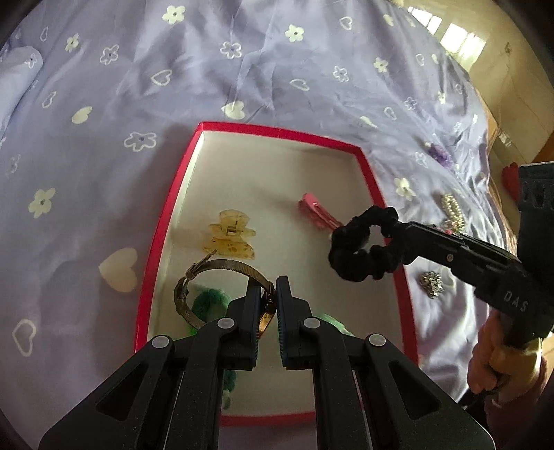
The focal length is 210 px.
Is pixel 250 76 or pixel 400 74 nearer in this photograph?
pixel 250 76

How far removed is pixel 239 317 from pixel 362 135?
33.9 centimetres

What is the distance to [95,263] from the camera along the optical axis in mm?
135

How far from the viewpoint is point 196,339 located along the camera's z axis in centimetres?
6.8

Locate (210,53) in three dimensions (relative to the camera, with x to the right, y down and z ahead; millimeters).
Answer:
(-101, -309, 276)

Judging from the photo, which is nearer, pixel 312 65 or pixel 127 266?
pixel 127 266

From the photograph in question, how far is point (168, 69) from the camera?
0.254 metres

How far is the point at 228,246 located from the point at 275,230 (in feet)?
0.170

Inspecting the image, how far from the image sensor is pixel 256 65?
31.1cm

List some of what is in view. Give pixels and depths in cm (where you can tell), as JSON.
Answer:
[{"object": "silver brooch", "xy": [431, 282], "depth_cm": 19.4}, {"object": "pink clip", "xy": [317, 211], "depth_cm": 20.3}, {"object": "pearl bracelet", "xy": [452, 208]}, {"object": "red-rimmed box", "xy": [365, 167], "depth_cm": 24.1}, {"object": "purple flower", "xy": [439, 154], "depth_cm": 36.8}, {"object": "metal-band wristwatch", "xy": [222, 264]}]

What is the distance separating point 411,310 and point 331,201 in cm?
14.0

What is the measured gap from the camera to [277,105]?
0.297 meters

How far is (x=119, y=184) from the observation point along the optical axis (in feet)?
0.571

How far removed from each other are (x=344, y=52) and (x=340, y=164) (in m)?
0.345

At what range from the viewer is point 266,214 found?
0.204 m

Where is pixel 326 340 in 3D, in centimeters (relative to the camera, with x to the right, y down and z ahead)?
(2.1, 4.1, 6.7)

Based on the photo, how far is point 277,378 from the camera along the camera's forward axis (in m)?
0.129

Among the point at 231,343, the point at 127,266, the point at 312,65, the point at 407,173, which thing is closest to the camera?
the point at 231,343
